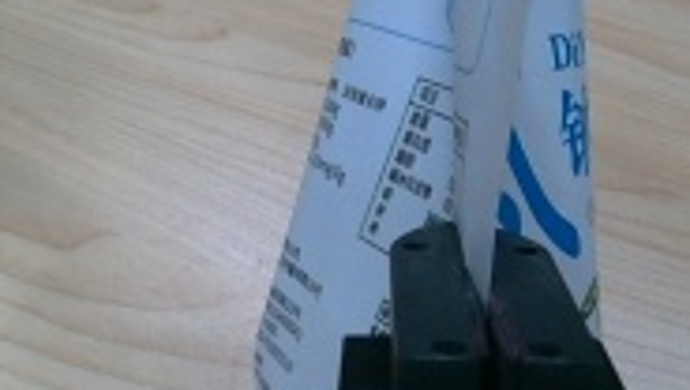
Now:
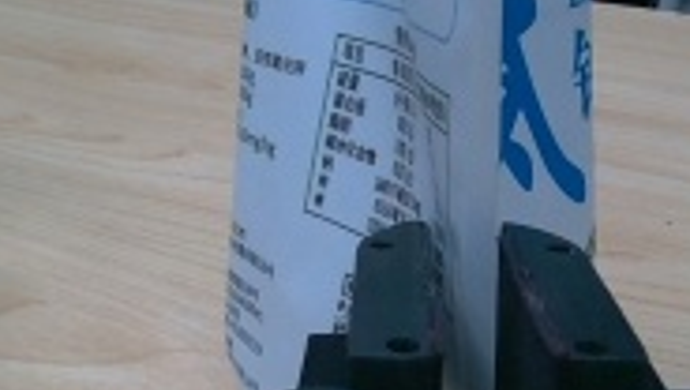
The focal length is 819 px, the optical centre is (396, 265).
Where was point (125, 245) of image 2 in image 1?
[182, 162]
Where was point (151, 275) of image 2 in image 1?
[211, 203]
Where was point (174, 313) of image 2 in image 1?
[238, 251]
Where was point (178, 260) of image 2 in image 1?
[234, 184]
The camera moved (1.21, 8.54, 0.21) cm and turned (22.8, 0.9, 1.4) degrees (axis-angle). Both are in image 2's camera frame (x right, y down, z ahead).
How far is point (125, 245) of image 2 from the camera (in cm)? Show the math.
In image 1: (182, 162)
Lens distortion: small
With the camera's turn undone = (182, 162) rotated by (-22.8, -0.9, -1.4) degrees = (163, 500)
Disparity in y = 500 − 245 = 255 px
Pixels from centre = 500 − 265 = 235 px
Depth = (focal length × move down − pixels from centre × move ahead) / disparity = (819 × 8.54 − 235 × 0.21) / 255 = (6994.26 − 49.35) / 255 = 6944.91 / 255 = 27.2 cm
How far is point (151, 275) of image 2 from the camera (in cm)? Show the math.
In image 1: (211, 203)
Lens distortion: small
With the camera's turn undone = (211, 203) rotated by (-22.8, -0.9, -1.4) degrees = (190, 544)
Disparity in y = 544 − 275 = 269 px
Pixels from centre = 544 − 265 = 279 px
Depth = (focal length × move down − pixels from centre × move ahead) / disparity = (819 × 8.54 − 279 × 0.21) / 269 = (6994.26 − 58.59) / 269 = 6935.67 / 269 = 25.8 cm
